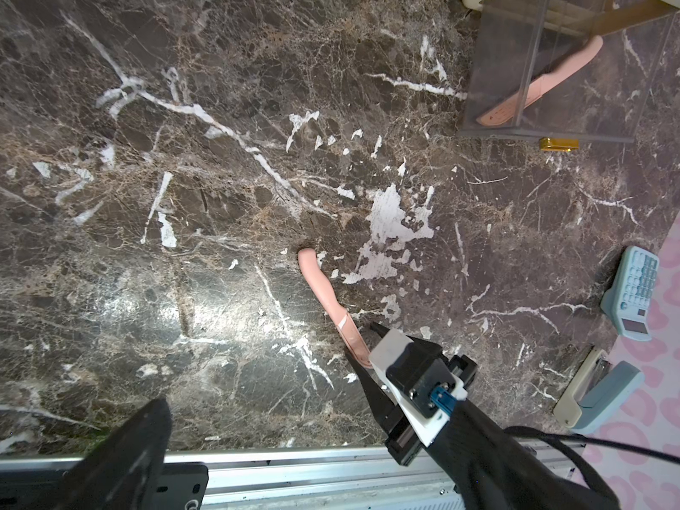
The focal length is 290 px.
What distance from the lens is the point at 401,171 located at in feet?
0.987

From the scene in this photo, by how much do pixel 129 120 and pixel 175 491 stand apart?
30.9 centimetres

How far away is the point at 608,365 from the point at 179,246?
743 mm

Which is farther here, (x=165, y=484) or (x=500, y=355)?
(x=500, y=355)

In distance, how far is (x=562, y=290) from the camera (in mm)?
499

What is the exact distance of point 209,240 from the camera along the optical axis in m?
0.228

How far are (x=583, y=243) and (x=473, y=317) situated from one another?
23.1 cm

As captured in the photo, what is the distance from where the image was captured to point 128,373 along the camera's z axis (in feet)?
0.730

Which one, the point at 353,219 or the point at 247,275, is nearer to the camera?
the point at 247,275

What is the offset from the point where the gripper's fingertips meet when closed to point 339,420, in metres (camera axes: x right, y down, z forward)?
(0.009, 0.137, 0.253)

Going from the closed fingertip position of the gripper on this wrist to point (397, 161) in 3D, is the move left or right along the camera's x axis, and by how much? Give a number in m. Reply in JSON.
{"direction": "right", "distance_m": 0.067}

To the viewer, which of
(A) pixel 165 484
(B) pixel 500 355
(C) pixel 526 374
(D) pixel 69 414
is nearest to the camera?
(D) pixel 69 414

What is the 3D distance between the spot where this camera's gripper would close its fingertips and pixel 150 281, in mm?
188

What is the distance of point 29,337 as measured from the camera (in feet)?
0.605

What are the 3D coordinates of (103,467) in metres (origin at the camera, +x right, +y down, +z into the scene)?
(-0.055, 0.047, 0.061)

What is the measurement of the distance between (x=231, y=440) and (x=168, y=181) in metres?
0.247

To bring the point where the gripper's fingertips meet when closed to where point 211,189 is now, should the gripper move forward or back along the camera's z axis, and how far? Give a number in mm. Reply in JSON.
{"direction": "forward", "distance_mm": 125}

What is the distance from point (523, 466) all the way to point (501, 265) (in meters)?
0.383

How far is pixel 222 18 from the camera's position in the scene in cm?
19.7

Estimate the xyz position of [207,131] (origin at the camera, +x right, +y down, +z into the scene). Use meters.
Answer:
(-0.103, -0.090, 0.209)

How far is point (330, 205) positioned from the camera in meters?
0.273

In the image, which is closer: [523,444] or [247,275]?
[247,275]

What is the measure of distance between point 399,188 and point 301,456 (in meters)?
0.307

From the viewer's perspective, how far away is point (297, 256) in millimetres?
268

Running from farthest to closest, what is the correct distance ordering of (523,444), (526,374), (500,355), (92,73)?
(523,444)
(526,374)
(500,355)
(92,73)

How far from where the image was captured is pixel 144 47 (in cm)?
17.9

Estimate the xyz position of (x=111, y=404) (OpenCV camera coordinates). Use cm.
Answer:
(-19.5, 12.0, 22.2)
